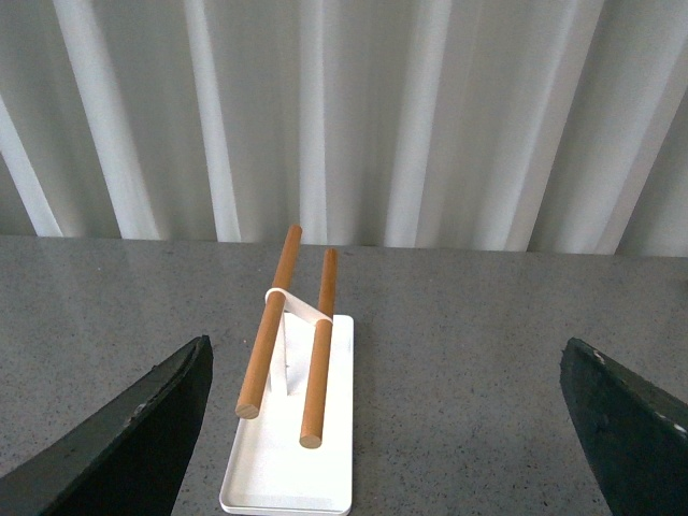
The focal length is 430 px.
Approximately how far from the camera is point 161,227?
0.701 metres

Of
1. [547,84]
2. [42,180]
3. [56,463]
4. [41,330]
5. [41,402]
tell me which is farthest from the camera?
[42,180]

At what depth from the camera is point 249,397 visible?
0.263 metres

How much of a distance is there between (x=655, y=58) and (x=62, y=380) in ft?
2.663

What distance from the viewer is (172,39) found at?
1.826 ft

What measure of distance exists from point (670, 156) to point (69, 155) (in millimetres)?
933

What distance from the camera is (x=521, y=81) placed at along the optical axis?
583mm

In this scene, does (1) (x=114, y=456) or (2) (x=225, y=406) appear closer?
(1) (x=114, y=456)

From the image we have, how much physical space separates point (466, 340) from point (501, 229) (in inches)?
9.93

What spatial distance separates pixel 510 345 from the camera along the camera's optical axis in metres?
0.525

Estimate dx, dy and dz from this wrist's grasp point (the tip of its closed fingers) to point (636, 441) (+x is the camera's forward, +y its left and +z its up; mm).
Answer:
(-25, -44, -11)

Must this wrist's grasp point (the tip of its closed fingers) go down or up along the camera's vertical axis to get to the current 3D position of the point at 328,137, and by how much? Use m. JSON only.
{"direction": "up", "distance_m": 0.198}

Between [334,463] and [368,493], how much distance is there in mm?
38

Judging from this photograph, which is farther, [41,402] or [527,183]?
[527,183]

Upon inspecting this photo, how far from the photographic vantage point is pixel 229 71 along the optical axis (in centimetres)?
55.6

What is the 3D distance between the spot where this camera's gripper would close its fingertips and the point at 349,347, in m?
0.409

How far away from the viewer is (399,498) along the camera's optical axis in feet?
1.169

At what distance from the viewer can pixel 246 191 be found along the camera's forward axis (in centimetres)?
65.7

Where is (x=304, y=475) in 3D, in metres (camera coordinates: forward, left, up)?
(0.367, 0.034, -0.182)

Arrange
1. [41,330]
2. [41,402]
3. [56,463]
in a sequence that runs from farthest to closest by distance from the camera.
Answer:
[41,330], [41,402], [56,463]

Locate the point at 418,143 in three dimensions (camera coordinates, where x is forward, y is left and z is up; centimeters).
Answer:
(60.8, -10.6, 17.1)

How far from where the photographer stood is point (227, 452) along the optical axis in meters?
0.387

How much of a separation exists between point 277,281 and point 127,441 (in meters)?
0.304

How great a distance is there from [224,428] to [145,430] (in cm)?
37.0

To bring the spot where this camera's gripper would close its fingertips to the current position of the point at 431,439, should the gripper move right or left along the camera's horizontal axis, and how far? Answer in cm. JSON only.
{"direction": "right", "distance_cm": 7.5}

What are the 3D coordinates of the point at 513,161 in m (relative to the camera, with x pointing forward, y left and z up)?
(0.638, -0.253, 0.153)

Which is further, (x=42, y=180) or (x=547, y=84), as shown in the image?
(x=42, y=180)
